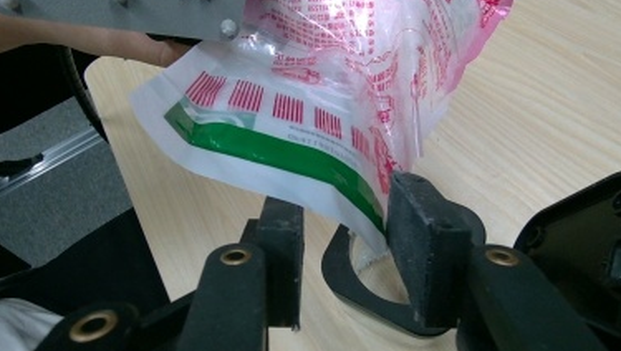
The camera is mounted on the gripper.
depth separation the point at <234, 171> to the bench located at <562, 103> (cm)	19.6
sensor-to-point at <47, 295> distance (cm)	39.3
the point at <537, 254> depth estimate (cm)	15.9
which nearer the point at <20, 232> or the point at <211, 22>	point at <211, 22>
